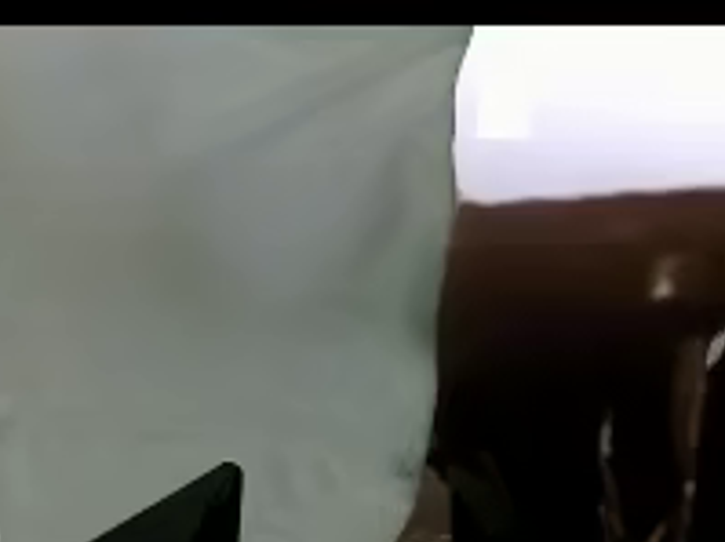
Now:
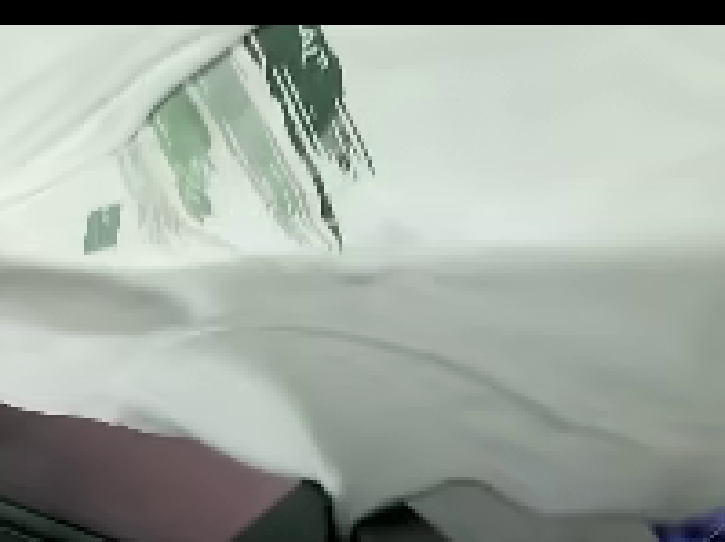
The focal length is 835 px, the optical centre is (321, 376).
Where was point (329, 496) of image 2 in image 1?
on the gripper
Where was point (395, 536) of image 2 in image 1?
on the gripper
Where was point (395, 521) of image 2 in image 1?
on the gripper
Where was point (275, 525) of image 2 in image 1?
on the gripper
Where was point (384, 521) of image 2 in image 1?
on the gripper
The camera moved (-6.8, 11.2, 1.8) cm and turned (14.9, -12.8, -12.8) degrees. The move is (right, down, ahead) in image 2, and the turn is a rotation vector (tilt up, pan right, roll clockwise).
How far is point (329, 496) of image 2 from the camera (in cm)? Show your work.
Match in image 1: it moves with the camera, so can't triangulate
Estimated depth ≈ 14.6 cm
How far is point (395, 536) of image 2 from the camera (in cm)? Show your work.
Match in image 1: it moves with the camera, so can't triangulate
Estimated depth ≈ 12.5 cm
